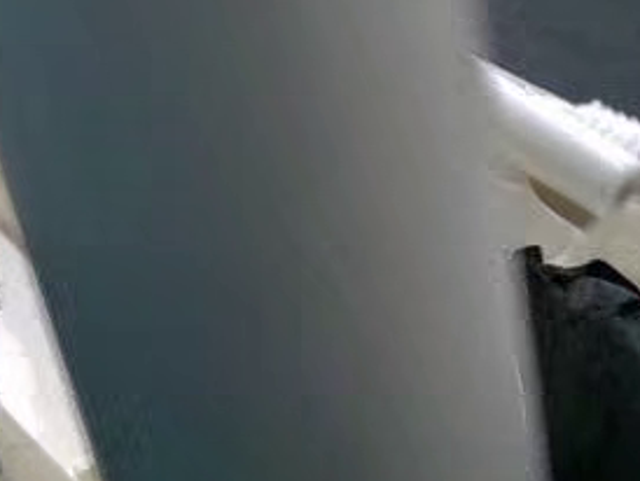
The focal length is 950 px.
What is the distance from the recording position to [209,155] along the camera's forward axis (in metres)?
0.06

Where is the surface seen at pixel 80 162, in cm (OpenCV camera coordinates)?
(-1.7, -0.5, 6.4)

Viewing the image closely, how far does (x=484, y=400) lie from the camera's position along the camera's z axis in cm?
7.2

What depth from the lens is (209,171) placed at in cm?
6.0

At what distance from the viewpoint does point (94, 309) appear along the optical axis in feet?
0.22

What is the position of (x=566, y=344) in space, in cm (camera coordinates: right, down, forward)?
(2.1, 0.9, 8.6)

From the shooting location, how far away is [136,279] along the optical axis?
0.214ft

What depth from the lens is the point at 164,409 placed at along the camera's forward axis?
0.07 m

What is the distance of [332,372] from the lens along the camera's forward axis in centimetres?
6.4

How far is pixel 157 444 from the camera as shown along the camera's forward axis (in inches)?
2.62

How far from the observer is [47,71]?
0.205ft

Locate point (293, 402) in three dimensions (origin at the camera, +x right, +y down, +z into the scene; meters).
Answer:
(-0.002, 0.011, 0.064)
